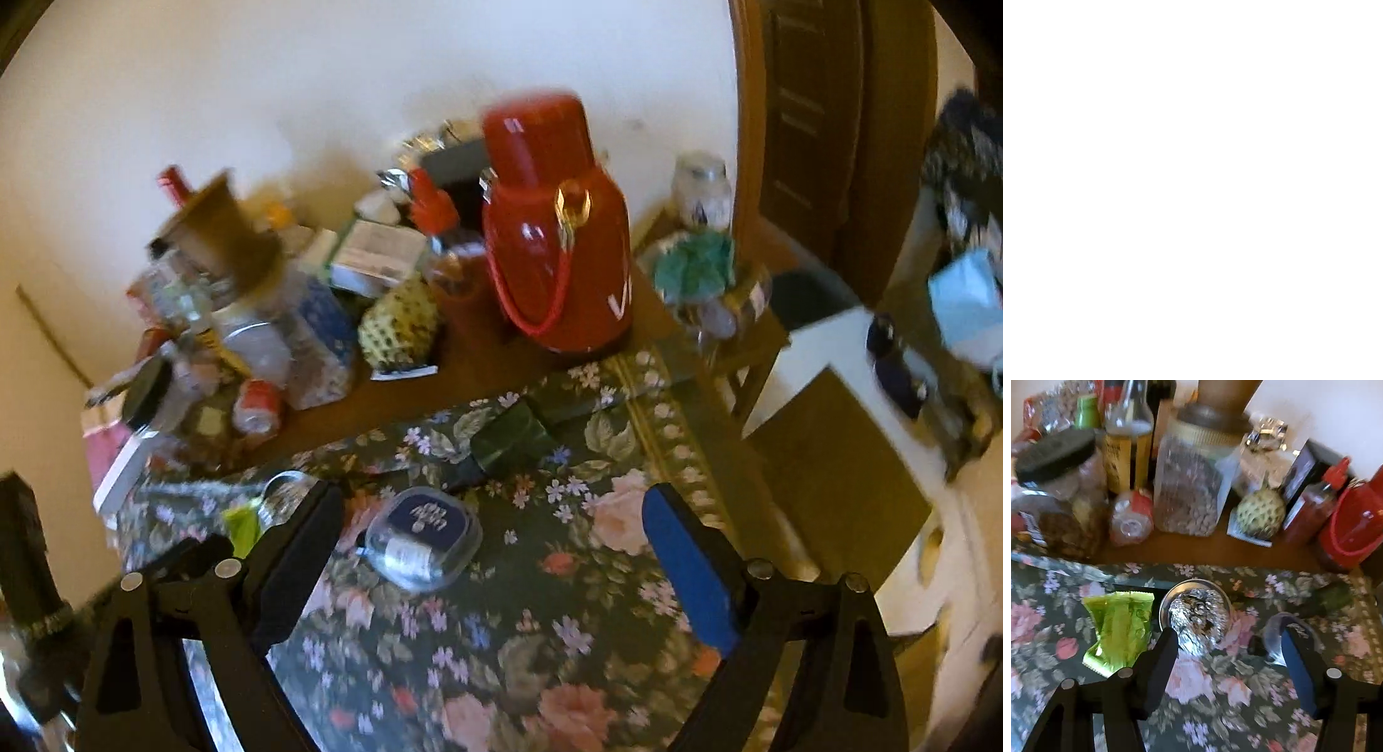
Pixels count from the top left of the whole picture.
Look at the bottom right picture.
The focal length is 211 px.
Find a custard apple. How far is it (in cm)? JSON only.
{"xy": [1259, 516], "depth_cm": 27.9}
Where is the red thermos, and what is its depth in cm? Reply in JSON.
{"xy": [1362, 519], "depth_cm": 25.9}
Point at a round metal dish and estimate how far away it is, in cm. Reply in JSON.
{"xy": [1176, 591], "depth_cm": 19.0}
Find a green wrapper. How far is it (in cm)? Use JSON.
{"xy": [1120, 628], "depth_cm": 18.1}
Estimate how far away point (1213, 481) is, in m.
0.227
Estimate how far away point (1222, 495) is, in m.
0.254
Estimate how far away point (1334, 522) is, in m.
0.294
